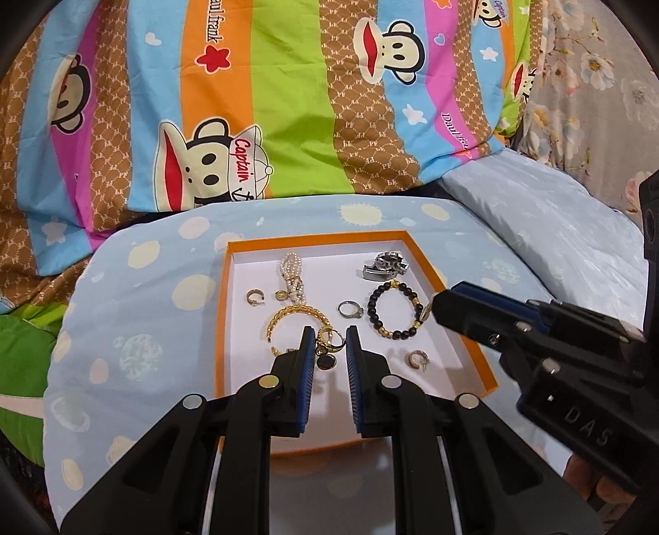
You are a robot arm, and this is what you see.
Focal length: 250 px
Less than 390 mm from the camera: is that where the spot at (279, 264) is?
yes
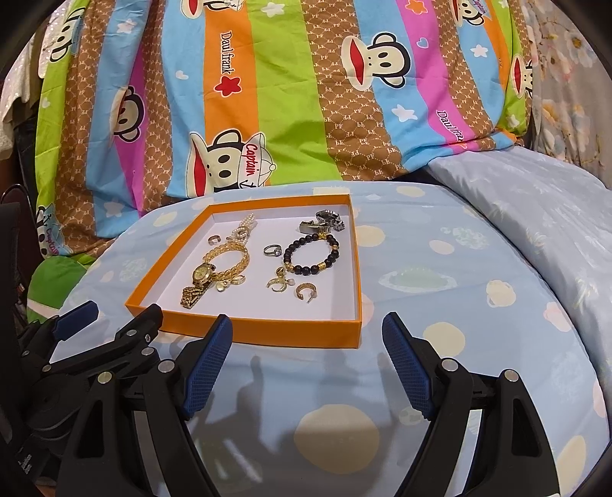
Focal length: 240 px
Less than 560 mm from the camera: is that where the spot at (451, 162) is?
yes
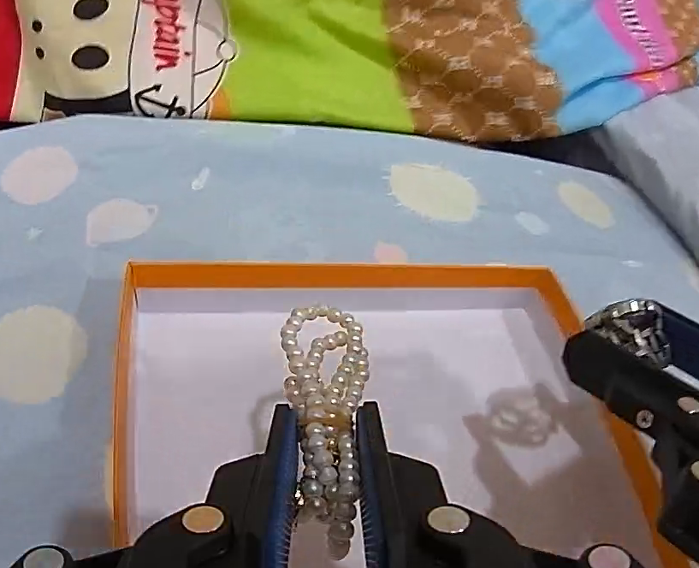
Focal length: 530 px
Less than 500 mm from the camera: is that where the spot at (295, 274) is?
yes
